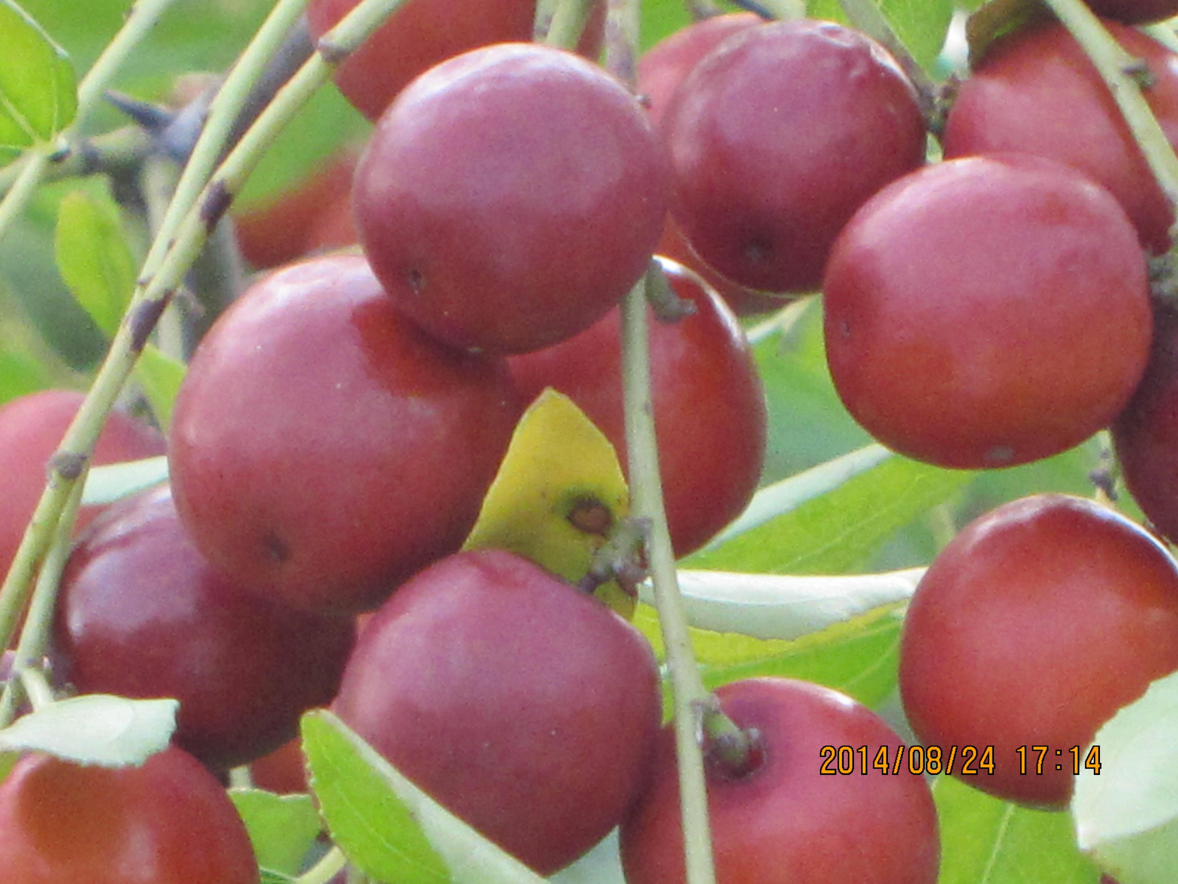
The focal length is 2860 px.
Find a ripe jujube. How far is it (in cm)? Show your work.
Pixel: (331, 439)
Endpoints: (268, 594), (388, 297)
Apparent size = √((388 − 268)² + (594 − 297)²) = 320 px
Real size ≈ 2.0 cm
Depth = focal length × real size ÷ apparent size = 2860 × 2.0 ÷ 320 = 17.9 cm
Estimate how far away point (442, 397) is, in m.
0.176
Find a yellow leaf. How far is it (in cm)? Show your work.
Pixel: (556, 495)
Endpoints: (544, 392), (566, 578)
Apparent size = √((566 − 544)² + (578 − 392)²) = 187 px
Real size ≈ 1.2 cm
Depth = focal length × real size ÷ apparent size = 2860 × 1.2 ÷ 187 = 18.4 cm
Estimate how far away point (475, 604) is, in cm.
16.5
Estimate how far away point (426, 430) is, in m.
0.174
